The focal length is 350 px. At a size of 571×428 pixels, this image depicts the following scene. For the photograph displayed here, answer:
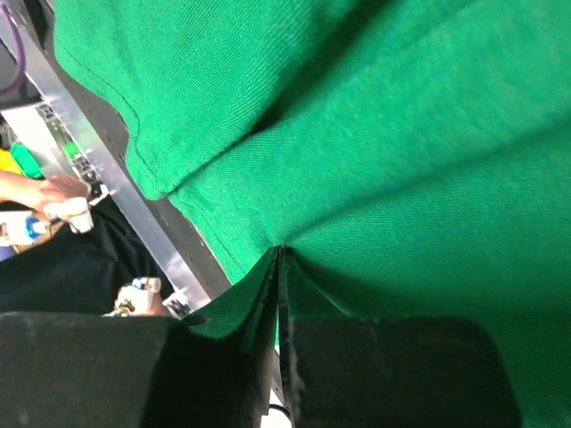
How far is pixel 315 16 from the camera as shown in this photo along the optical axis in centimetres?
7.7

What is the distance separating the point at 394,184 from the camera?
0.297 feet

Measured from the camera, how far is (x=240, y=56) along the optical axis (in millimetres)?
99

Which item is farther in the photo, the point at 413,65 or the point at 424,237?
the point at 424,237

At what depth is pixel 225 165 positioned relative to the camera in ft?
0.48

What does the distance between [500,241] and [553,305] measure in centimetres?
1.8

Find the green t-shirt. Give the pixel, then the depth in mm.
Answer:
(303, 201), 118 mm

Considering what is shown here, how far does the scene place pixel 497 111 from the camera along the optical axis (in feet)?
0.22

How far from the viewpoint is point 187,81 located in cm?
12.6

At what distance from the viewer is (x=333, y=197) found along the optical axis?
0.11 meters

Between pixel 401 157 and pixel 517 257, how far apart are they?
0.113ft

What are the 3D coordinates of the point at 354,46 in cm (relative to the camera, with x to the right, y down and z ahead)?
(1.4, -3.9, 8.1)

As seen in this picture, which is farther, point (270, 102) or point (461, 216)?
point (270, 102)

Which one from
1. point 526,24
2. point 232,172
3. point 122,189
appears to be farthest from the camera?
point 122,189

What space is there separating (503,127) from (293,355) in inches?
2.40

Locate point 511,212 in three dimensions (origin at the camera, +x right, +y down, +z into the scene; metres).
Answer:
(0.047, 0.000, 0.075)

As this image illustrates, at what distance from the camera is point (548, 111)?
0.06 m

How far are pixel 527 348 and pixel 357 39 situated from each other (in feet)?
0.28
